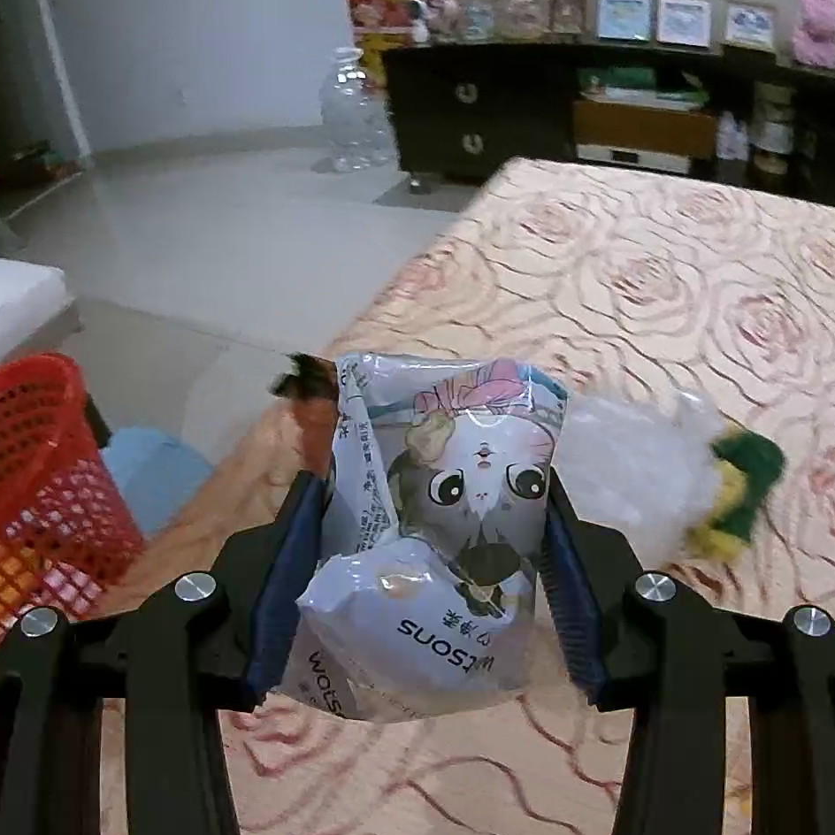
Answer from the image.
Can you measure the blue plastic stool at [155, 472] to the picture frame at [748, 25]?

137.5 cm

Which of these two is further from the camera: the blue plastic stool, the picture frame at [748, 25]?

the picture frame

